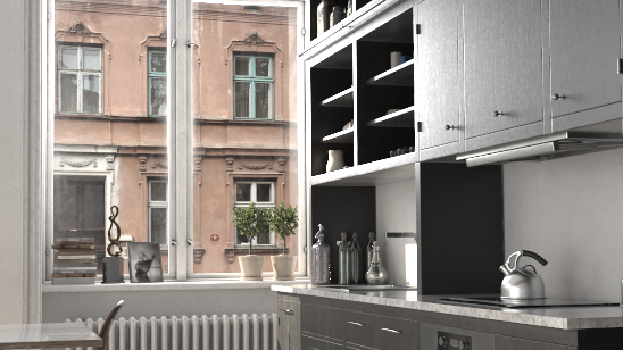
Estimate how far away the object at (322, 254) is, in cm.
584.6
